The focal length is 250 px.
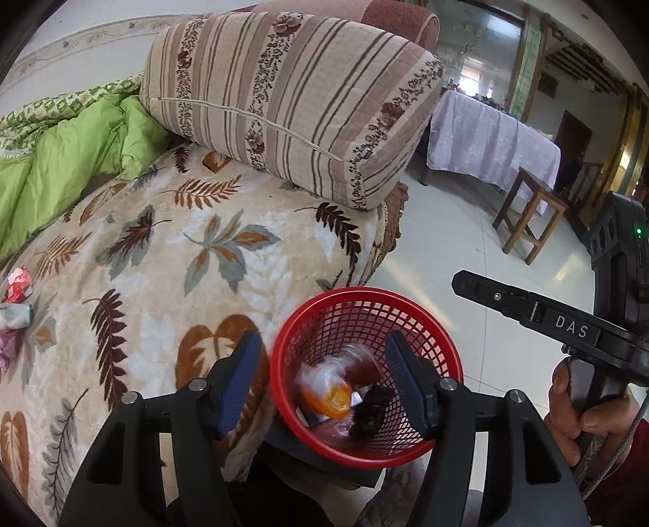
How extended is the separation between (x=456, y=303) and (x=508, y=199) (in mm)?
986

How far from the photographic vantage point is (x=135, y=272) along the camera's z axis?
0.276 metres

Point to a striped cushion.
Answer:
(292, 97)

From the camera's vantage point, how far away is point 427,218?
131.4 centimetres

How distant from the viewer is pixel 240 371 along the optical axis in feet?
0.296

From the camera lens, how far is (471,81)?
2094mm

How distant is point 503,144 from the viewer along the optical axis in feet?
3.891

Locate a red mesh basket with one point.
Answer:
(430, 324)

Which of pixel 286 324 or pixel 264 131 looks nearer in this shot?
pixel 286 324

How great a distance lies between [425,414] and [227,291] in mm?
261

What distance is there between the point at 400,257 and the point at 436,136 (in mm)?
1030

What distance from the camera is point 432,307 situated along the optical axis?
0.864 metres

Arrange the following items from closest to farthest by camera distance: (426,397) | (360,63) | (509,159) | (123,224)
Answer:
(426,397)
(360,63)
(123,224)
(509,159)

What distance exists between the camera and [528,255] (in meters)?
1.177

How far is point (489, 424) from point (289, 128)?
0.454 metres

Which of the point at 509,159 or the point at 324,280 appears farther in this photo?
the point at 509,159

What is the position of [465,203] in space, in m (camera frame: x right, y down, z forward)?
(1.044, -0.493, 1.585)

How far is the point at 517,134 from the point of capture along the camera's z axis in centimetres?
108.7

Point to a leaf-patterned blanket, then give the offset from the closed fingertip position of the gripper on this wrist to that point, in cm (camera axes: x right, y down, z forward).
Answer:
(195, 260), offset (-17.4, -4.9, 17.7)

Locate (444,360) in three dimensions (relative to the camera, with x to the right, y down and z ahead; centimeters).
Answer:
(14.4, 10.7, 26.0)
